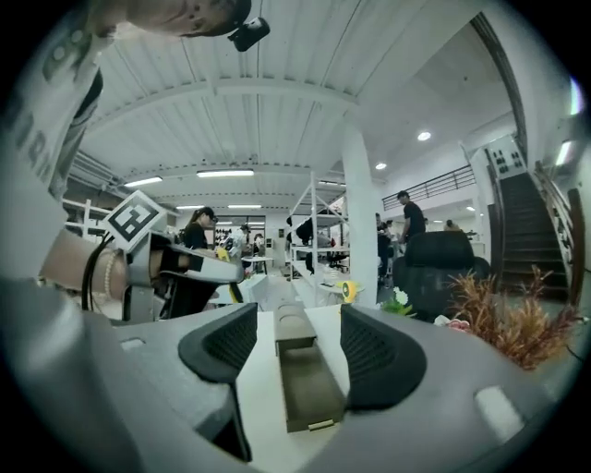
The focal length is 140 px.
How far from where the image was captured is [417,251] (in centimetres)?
59.2

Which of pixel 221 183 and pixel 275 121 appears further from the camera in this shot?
pixel 221 183

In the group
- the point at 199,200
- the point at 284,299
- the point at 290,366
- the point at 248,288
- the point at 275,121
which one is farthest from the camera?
the point at 199,200

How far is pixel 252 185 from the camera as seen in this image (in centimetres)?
399.0

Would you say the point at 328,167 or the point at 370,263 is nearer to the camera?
the point at 370,263

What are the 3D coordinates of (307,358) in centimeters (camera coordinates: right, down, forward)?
(3.2, 32.8, 30.4)

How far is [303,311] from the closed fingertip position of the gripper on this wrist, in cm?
44.9

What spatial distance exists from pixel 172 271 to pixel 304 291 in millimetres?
2751

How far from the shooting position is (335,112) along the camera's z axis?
152.1cm

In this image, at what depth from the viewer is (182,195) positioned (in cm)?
415.7

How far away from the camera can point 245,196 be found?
15.627 feet

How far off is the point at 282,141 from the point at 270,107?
0.750m

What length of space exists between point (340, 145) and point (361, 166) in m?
0.702

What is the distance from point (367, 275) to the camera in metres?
1.467

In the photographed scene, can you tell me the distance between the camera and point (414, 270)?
1.995ft

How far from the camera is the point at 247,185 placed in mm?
3949

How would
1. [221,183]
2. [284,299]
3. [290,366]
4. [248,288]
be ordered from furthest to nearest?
[221,183] > [284,299] > [248,288] > [290,366]

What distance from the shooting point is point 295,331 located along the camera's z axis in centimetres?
36.2

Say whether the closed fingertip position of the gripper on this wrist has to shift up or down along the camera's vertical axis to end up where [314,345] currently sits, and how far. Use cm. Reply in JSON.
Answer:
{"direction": "down", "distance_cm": 25.1}

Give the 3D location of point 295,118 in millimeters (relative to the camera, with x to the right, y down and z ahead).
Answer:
(-16, -1708, 1675)

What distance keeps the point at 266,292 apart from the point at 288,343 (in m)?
1.572

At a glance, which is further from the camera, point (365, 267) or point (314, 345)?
point (365, 267)

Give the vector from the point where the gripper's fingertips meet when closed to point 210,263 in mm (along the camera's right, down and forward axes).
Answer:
(-97, -20, 46)

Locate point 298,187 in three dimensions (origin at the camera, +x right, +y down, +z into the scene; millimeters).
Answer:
(81, -1534, 4189)

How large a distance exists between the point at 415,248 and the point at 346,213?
131.8 cm

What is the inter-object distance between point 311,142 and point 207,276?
8.960 feet

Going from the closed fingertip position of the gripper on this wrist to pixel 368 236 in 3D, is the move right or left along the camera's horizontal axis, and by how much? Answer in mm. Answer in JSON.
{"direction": "right", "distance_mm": 839}
